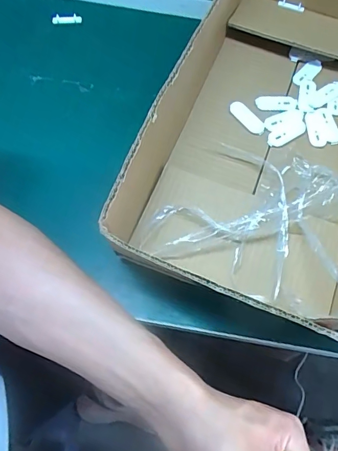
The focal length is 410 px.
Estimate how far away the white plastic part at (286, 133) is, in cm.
45.9
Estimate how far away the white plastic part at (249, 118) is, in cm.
47.0
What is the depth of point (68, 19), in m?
0.528
